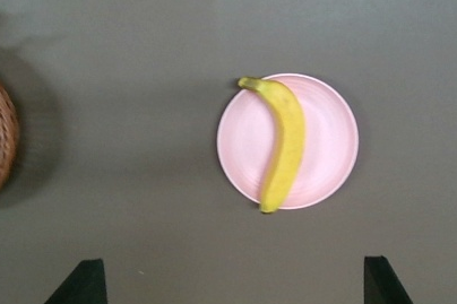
Input: Measure how far the banana seen at <290, 126> is from the gripper's fingertips. Give it in m. Format: JSON
Output: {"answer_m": 0.441}
